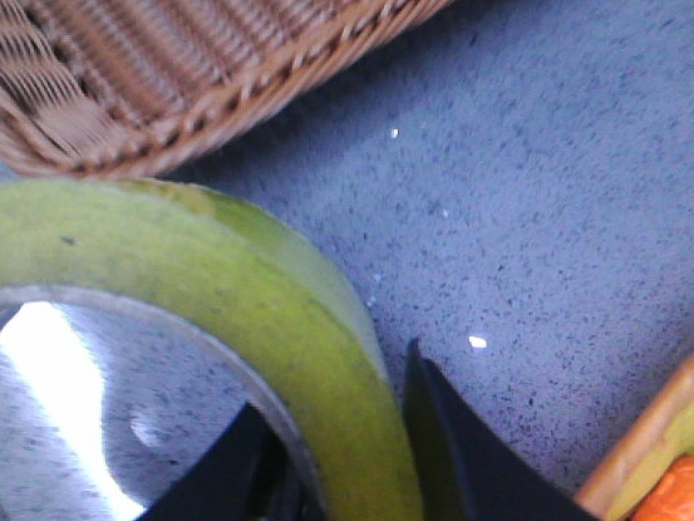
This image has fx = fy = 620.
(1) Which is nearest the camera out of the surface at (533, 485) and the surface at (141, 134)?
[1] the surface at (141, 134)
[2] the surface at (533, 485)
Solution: [2] the surface at (533, 485)
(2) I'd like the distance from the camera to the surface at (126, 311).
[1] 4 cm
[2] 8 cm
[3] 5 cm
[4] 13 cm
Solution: [2] 8 cm
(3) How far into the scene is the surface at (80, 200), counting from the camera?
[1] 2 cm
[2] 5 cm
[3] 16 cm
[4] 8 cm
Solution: [4] 8 cm
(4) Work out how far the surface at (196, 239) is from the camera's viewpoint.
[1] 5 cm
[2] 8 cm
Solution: [2] 8 cm
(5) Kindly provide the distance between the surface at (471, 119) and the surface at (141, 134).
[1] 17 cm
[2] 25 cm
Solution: [1] 17 cm
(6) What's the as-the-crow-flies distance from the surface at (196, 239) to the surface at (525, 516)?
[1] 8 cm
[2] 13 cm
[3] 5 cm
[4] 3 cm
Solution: [3] 5 cm
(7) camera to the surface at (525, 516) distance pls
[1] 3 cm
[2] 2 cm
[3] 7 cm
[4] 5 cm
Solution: [3] 7 cm
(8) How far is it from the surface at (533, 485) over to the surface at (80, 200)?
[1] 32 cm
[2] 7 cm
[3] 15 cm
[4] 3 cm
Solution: [2] 7 cm
